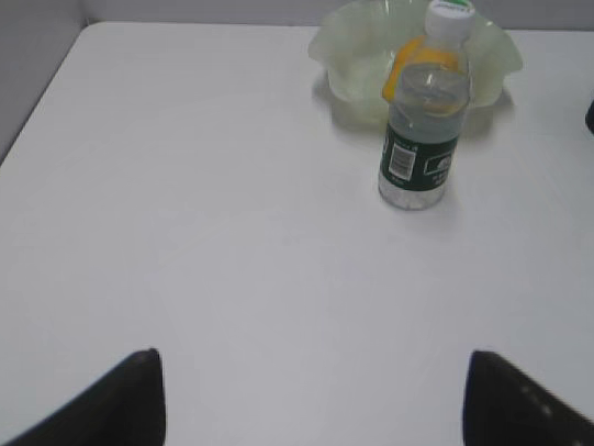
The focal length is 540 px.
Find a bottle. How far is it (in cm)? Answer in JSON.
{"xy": [433, 92], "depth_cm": 39.1}
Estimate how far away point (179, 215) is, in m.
0.47
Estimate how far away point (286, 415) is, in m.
0.35
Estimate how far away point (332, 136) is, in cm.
54.0
